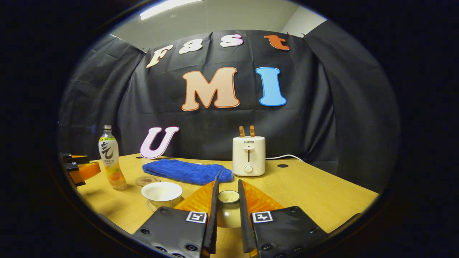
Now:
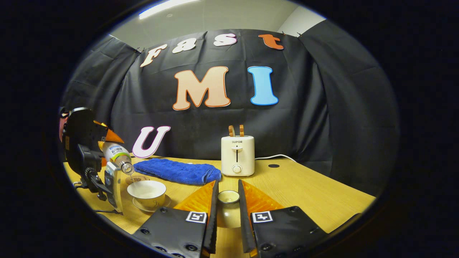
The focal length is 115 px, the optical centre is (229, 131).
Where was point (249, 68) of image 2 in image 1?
[257, 69]
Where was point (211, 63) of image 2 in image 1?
[218, 64]
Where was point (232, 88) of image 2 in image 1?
[240, 89]
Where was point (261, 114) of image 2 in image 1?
[270, 115]
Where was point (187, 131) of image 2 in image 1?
[196, 131]
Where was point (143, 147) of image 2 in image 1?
[151, 148]
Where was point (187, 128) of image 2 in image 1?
[196, 129]
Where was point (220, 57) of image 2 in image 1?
[227, 58]
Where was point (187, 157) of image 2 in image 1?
[196, 157]
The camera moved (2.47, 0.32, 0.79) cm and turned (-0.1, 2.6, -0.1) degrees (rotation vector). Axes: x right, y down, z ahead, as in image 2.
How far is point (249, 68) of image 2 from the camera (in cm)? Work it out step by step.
Same point in image 1: (257, 69)
Lens distortion: too large to triangulate
Estimated depth ≈ 64.4 cm
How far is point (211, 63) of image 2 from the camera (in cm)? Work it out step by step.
Same point in image 1: (218, 64)
Lens distortion: too large to triangulate
Estimated depth ≈ 67.7 cm
